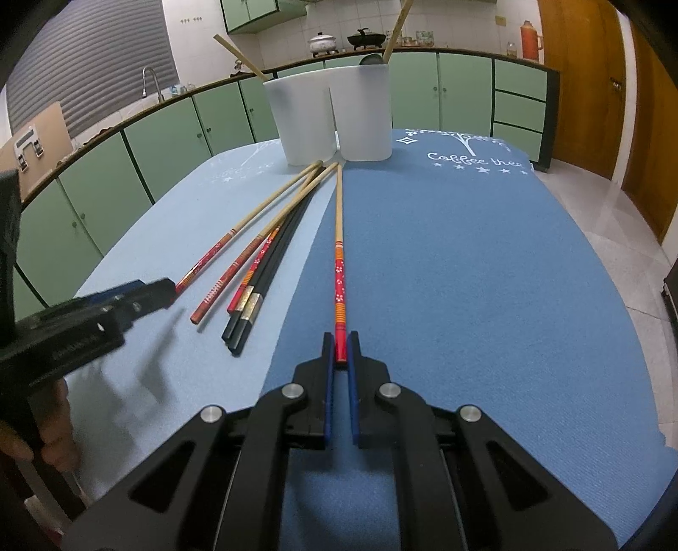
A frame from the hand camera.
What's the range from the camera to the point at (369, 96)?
About 236 millimeters

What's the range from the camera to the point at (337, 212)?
About 210 millimeters

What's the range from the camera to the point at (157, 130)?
About 1014 millimeters

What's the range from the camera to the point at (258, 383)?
About 119 millimeters

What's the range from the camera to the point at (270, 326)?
About 144 millimeters

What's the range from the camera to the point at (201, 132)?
About 1271 millimeters

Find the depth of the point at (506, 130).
About 1267 millimeters

